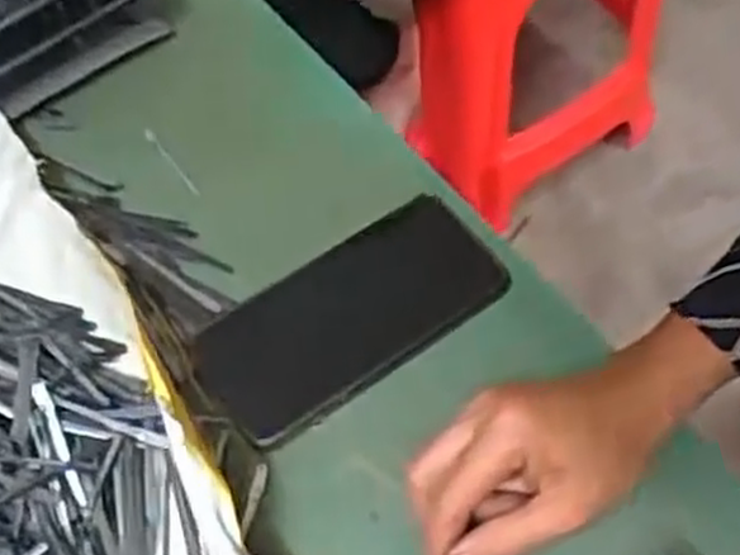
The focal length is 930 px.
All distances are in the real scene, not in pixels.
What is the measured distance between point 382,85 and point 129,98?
22.68 inches

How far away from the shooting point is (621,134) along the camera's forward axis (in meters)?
1.32

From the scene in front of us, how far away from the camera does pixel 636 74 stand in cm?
123.6

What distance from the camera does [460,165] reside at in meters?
1.14

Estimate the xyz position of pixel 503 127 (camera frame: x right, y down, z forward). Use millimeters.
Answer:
(161, -180, 1127)

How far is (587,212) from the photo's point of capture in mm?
1271

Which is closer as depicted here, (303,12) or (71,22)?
(71,22)

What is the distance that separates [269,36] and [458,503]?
0.37m

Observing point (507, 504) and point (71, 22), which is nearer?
point (507, 504)

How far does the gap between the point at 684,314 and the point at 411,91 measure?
2.555ft

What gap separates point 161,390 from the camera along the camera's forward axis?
0.42 metres

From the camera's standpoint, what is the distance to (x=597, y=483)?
40.3 cm

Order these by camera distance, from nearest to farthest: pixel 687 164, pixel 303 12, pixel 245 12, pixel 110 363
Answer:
pixel 110 363, pixel 245 12, pixel 303 12, pixel 687 164

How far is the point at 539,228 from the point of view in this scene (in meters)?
1.25

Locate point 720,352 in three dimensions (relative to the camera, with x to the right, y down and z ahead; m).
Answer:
(0.159, 0.034, 0.417)

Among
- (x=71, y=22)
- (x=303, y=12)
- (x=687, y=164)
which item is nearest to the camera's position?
(x=71, y=22)

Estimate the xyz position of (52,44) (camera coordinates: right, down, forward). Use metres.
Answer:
(-0.191, -0.140, 0.579)

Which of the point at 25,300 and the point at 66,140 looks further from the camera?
the point at 66,140

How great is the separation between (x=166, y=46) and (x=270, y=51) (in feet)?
0.22

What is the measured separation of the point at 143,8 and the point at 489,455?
1.236 feet

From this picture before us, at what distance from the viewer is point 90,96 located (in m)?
0.60

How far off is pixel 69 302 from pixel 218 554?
192 millimetres

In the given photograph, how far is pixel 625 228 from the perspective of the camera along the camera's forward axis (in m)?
1.26
